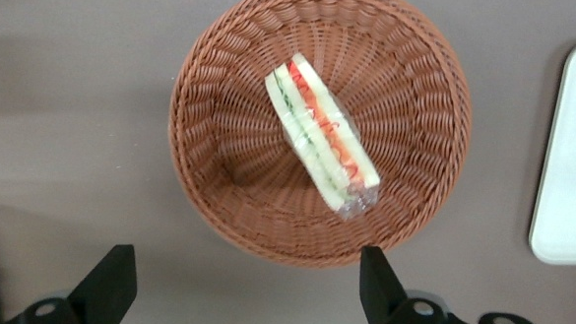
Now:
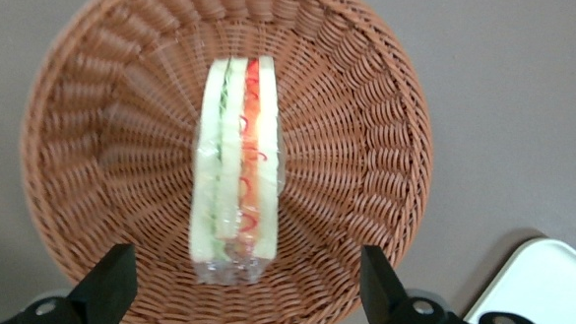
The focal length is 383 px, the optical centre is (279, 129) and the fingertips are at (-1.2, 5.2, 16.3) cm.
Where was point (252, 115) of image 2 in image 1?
[313, 102]
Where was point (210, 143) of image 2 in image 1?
[299, 137]
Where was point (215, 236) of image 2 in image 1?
[338, 190]
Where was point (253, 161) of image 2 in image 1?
[332, 131]
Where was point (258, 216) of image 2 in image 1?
[356, 163]
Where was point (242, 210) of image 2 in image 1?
[344, 167]
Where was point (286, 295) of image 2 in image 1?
[389, 207]
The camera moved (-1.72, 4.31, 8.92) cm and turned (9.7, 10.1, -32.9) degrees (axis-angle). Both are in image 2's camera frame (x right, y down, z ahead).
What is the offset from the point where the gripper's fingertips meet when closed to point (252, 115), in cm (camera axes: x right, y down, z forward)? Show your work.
Same point in image 1: (313, 102)
Lens distortion: small
Corrected for the turn = (313, 102) rotated by (-9.7, -10.1, 32.9) degrees = (240, 168)
Parallax in y = 168 - 115 = 53 px
Pixels from centre = 168 - 129 = 39 px
Depth = (focal length · move down - pixels from centre · move ahead) / parallax = (383 · 4.31 - 39 · 8.92) / 53 = (1650.73 - 347.88) / 53 = 1302.85 / 53 = 24.6 cm
Right of the camera = (x - centre x) · depth / focal length = (252 - 279) · 24.6 / 383 = -1.7 cm
Down from the camera = (y - centre y) · depth / focal length = (115 - 129) · 24.6 / 383 = -0.9 cm
Offset = (right, down, depth) - fingertips = (-1.7, -0.9, 24.6) - (-1.2, 5.2, 16.3) = (-0.5, -6.1, 8.3) cm
Would the fingertips close on that exact spot? no
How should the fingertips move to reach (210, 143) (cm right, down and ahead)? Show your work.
Same point in image 1: (299, 137)
Lens distortion: small
Corrected for the turn = (299, 137) rotated by (-9.7, -10.1, 32.9) degrees = (208, 190)
Parallax in y = 190 - 143 = 47 px
Pixels from centre = 190 - 129 = 61 px
Depth = (focal length · move down - pixels from centre · move ahead) / parallax = (383 · 4.31 - 61 · 8.92) / 47 = (1650.73 - 544.12) / 47 = 1106.61 / 47 = 23.5 cm
Right of the camera = (x - centre x) · depth / focal length = (210 - 279) · 23.5 / 383 = -4.2 cm
Down from the camera = (y - centre y) · depth / focal length = (143 - 129) · 23.5 / 383 = 0.9 cm
Offset = (right, down, depth) - fingertips = (-4.2, 0.9, 23.5) - (-1.2, 5.2, 16.3) = (-3.0, -4.3, 7.2) cm
Would the fingertips close on that exact spot? no
